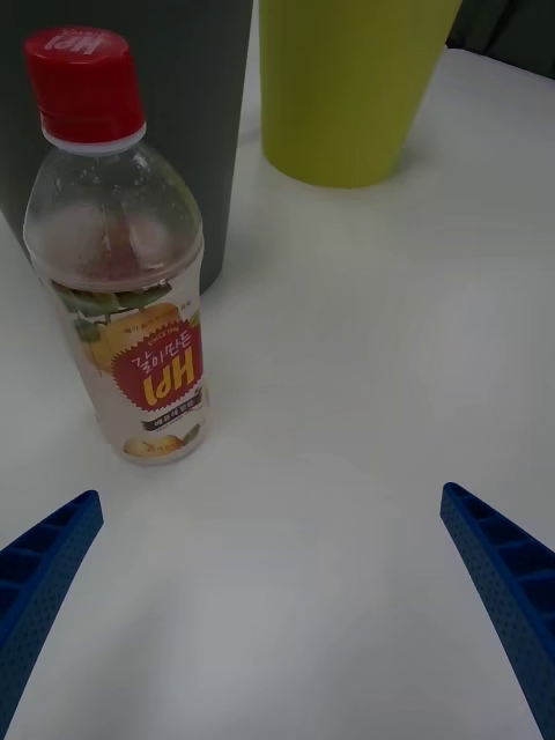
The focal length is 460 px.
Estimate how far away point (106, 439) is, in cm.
28.8
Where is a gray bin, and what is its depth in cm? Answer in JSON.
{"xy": [195, 69], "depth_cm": 22.2}
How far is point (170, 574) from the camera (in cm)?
25.0
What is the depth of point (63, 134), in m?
0.139
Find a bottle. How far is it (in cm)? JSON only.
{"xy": [123, 266], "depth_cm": 16.2}
